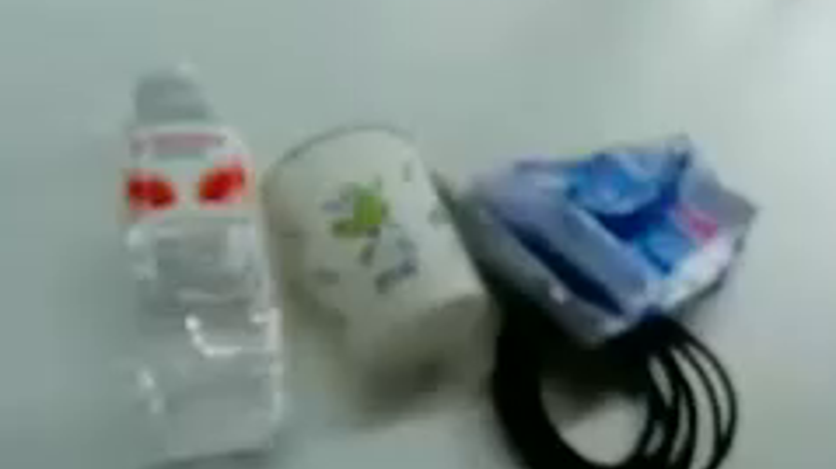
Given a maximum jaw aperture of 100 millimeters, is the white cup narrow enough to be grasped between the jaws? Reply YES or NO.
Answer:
YES
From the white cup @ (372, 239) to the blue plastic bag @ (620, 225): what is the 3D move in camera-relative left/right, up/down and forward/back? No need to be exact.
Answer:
right: 105 millimeters / up: 7 millimeters / forward: 67 millimeters
